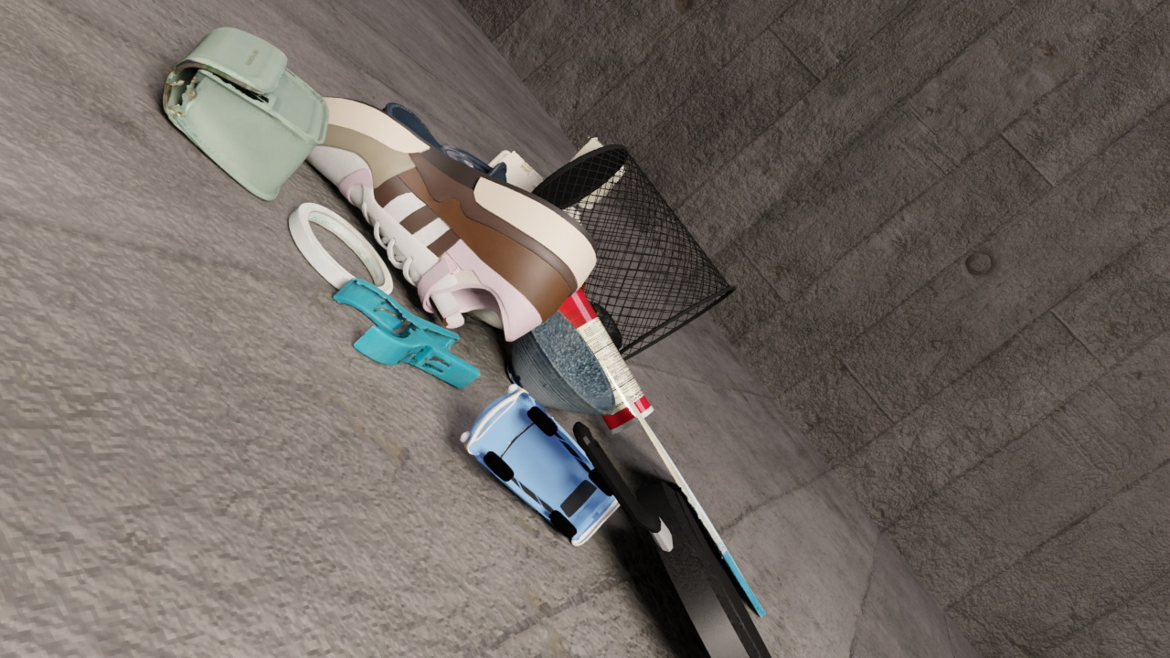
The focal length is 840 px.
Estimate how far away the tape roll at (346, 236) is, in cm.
64.4
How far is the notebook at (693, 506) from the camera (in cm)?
85.5
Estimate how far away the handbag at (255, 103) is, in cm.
62.4
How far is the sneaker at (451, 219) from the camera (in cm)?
70.3
